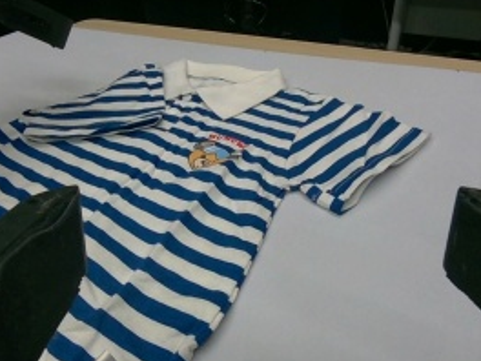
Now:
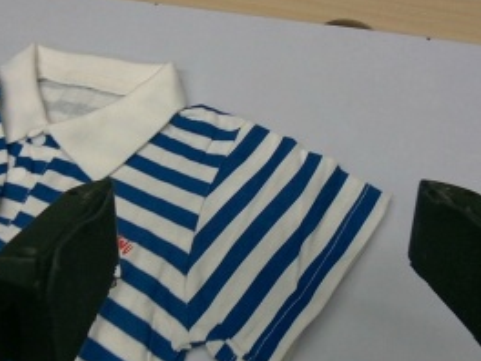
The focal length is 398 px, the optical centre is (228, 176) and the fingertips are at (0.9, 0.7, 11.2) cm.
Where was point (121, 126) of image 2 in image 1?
[243, 94]
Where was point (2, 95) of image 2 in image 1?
[164, 78]
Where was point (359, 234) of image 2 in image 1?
[408, 146]
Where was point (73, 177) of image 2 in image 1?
[209, 116]
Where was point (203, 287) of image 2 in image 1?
[298, 164]
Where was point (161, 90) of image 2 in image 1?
[271, 79]
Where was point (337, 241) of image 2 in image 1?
[393, 149]
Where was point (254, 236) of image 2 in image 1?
[334, 145]
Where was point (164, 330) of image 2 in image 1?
[271, 180]
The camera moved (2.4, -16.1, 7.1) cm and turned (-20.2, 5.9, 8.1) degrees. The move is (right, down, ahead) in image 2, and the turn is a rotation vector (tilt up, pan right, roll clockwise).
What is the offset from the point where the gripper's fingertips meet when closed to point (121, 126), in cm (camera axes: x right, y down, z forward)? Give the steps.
Match in image 1: (243, 94)
Lens distortion: small
Without the rotation = (243, 94) rotated by (20.2, -5.9, -8.1) degrees = (176, -70)
Parallax in y = -70 - 126 = -196 px
Pixels from centre = -70 - 176 = -246 px
Depth = (focal length * move down - pixels from centre * move ahead) / parallax = (398 * (-16.1) - (-246) * 7.1) / (-196) = (-6407.8 - (-1746.6)) / (-196) = -4661.2 / (-196) = 23.8 cm
Right of the camera = (x - centre x) * depth / focal length = (121 - 228) * 23.8 / 398 = -6.4 cm
Down from the camera = (y - centre y) * depth / focal length = (126 - 176) * 23.8 / 398 = -3.0 cm
From the fingertips = (right, down, depth) - fingertips = (-6.4, -3.0, 23.8) - (0.9, 0.7, 11.2) = (-7.3, -3.7, 12.6) cm
Between the fingers? no
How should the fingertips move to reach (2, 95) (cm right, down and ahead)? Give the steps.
Match in image 1: (164, 78)
Lens distortion: small
Without the rotation = (164, 78) rotated by (20.2, -5.9, -8.1) degrees = (79, -81)
Parallax in y = -81 - 95 = -176 px
Pixels from centre = -81 - 176 = -257 px
Depth = (focal length * move down - pixels from centre * move ahead) / parallax = (398 * (-16.1) - (-257) * 7.1) / (-176) = (-6407.8 - (-1824.7)) / (-176) = -4583.1 / (-176) = 26.0 cm
Right of the camera ≈ -14.9 cm
Down from the camera ≈ -5.3 cm
From the fingertips = (right, down, depth) - fingertips = (-14.9, -5.3, 26.0) - (0.9, 0.7, 11.2) = (-15.8, -6.0, 14.8) cm
Between the fingers? no
